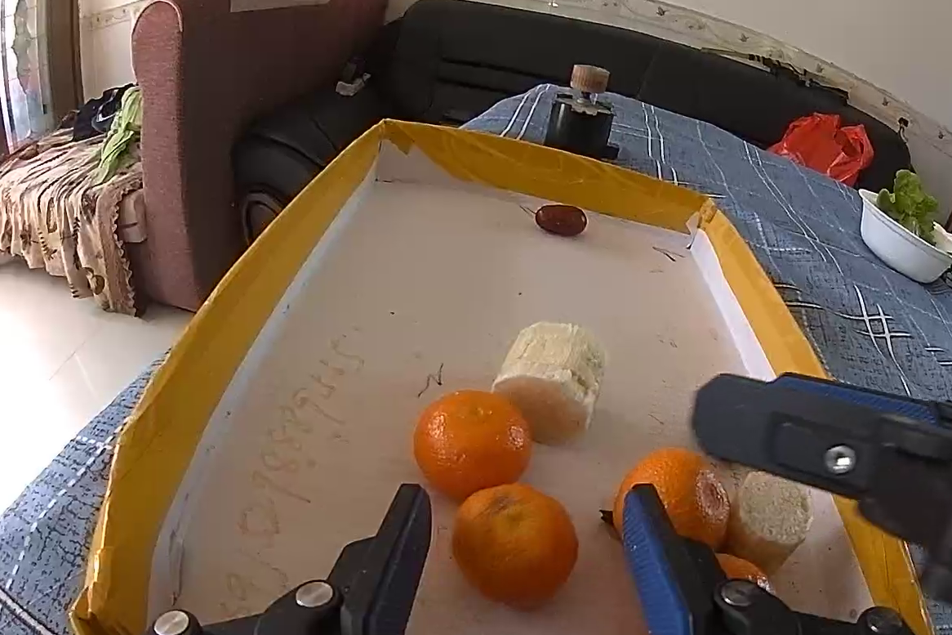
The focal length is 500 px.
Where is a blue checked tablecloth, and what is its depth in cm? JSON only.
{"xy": [899, 306], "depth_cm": 35.7}
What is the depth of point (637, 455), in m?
0.18
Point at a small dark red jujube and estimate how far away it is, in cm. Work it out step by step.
Position in the image: (560, 219)
Endpoints: (535, 221), (587, 221)
Size in pixels = 587 - 535 = 52 px
Physical size ≈ 3.2 cm
Distance from the camera = focal length · physical size / size in pixels = 500 · 3.2 / 52 = 30.8 cm
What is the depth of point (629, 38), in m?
1.30
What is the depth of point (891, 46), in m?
1.18
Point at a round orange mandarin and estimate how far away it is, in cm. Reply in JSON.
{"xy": [515, 545], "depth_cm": 10.9}
